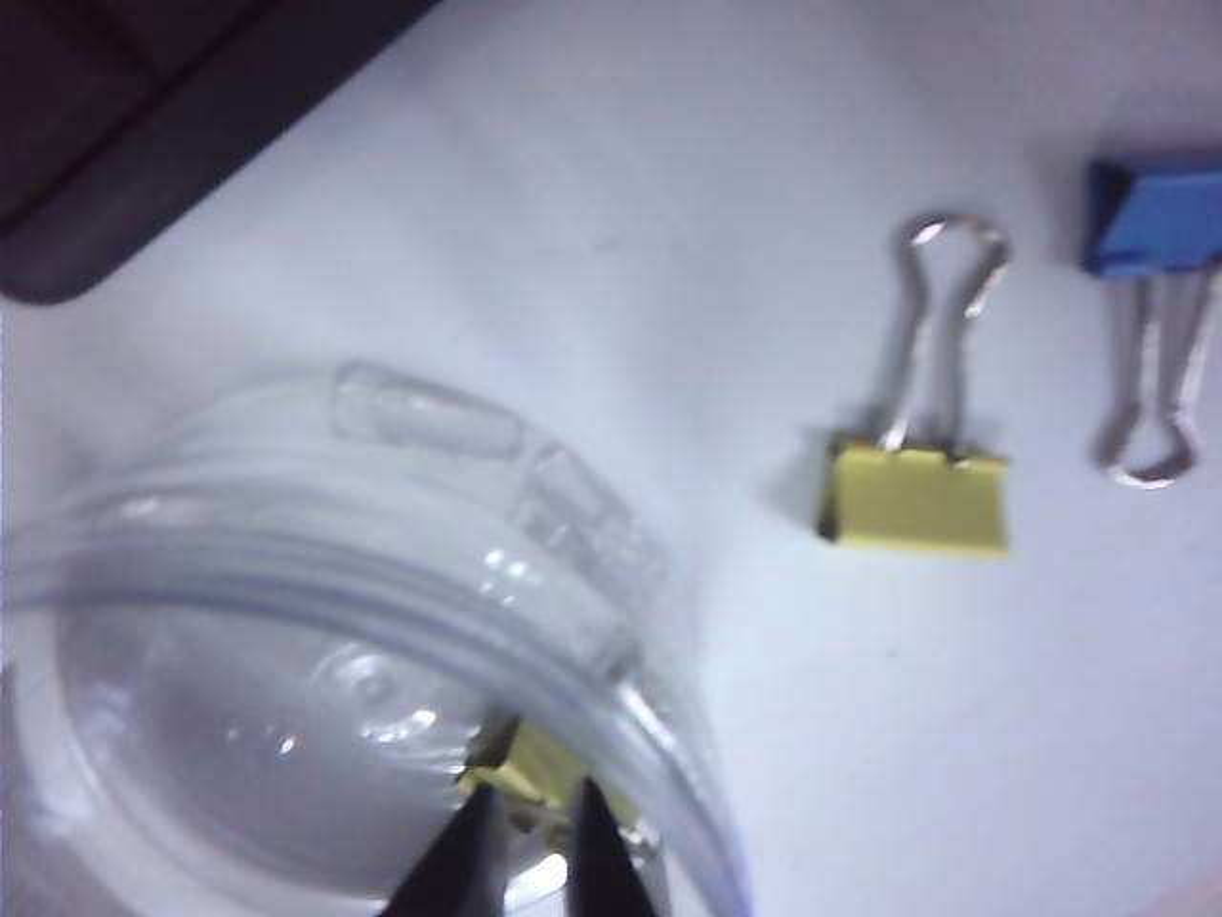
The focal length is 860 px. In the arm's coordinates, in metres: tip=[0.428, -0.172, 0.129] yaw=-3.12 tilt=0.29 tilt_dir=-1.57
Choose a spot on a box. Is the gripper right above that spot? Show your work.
Box: pixel (384, 575)
Where the gripper would land: (567, 646)
Offset right in the image ~ -0.028 m
Offset up in the image ~ 0.013 m
Image right, in the arm's axes = (cos(yaw), sin(yaw)) = (cos(-3.12), sin(-3.12)) = (-1.000, -0.022)
Image up, in the arm's axes = (-sin(yaw), cos(yaw)) = (0.022, -1.000)
Move = offset right * image right + offset up * image up = -0.028 * (-1.000, -0.022) + 0.013 * (0.022, -1.000) = (0.028, -0.012) m
Goal = tip + move = (0.428, -0.172) + (0.028, -0.012) = (0.456, -0.184) m
Distance to move = sqrt(0.028**2 + (-0.012)**2) = 0.030 m
Lined up (within 0.02 m)? 0.030 >= 0.02, so no
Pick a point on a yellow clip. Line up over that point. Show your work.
Yellow clip: pixel (520, 767)
Where the gripper would land: (567, 646)
Offset right in the image ~ -0.007 m
Offset up in the image ~ -0.019 m
Image right, in the arm's axes = (cos(yaw), sin(yaw)) = (cos(-3.12), sin(-3.12)) = (-1.000, -0.022)
Image up, in the arm's axes = (-sin(yaw), cos(yaw)) = (0.022, -1.000)
Move = offset right * image right + offset up * image up = -0.007 * (-1.000, -0.022) + (-0.019) * (0.022, -1.000) = (0.007, 0.019) m
Goal = tip + move = (0.428, -0.172) + (0.007, 0.019) = (0.435, -0.153) m
Distance to move = sqrt(0.007**2 + 0.019**2) = 0.02025 m
Already lined up (within 0.02 m)? 0.02025 >= 0.02, so no
